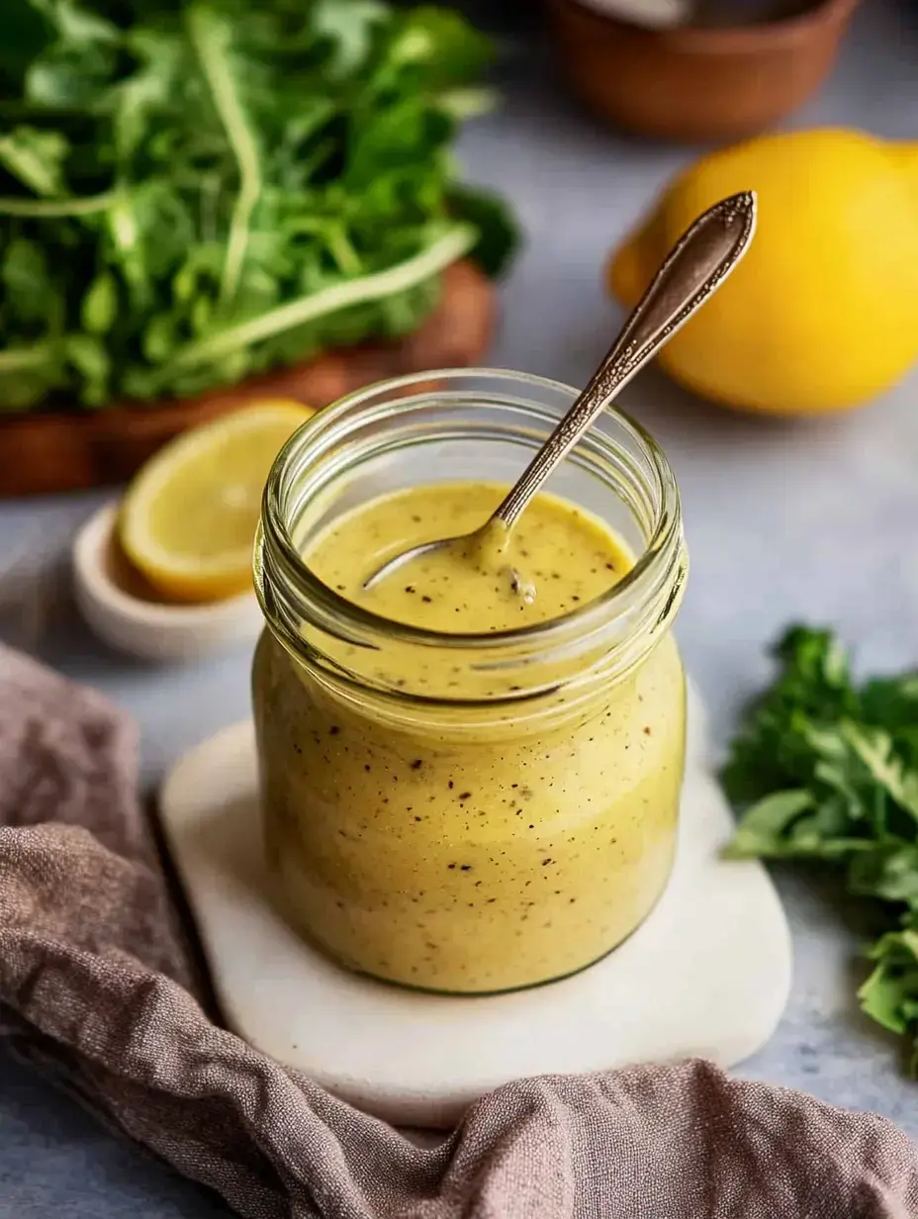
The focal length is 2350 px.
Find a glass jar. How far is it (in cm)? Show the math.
Pixel: (483, 766)
Opposite edges: (459, 371), (473, 989)
Size in pixels = √((473 − 459)² + (989 − 371)²) = 618 px
True size ≈ 10.6 cm
Depth = focal length × true size / size in pixels = 2350 × 10.6 / 618 = 40.3 cm
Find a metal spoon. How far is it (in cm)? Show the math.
Pixel: (619, 362)
Opposite edges: (367, 585), (755, 198)
Size in pixels = √((755 − 367)² + (585 − 198)²) = 548 px
True size ≈ 9.5 cm
Depth = focal length × true size / size in pixels = 2350 × 9.5 / 548 = 40.7 cm
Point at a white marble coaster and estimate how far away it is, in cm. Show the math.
Pixel: (493, 1036)
Opposite edges: (200, 934), (785, 992)
Size in pixels = √((785 − 200)² + (992 − 934)²) = 588 px
True size ≈ 10.7 cm
Depth = focal length × true size / size in pixels = 2350 × 10.7 / 588 = 42.8 cm
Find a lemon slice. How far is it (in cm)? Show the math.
Pixel: (206, 501)
Opposite edges: (155, 587), (269, 401)
Size in pixels = √((269 − 155)² + (587 − 401)²) = 218 px
True size ≈ 4.8 cm
Depth = focal length × true size / size in pixels = 2350 × 4.8 / 218 = 51.7 cm
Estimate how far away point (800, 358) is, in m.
0.534
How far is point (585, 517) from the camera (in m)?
0.423
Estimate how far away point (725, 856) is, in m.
0.449
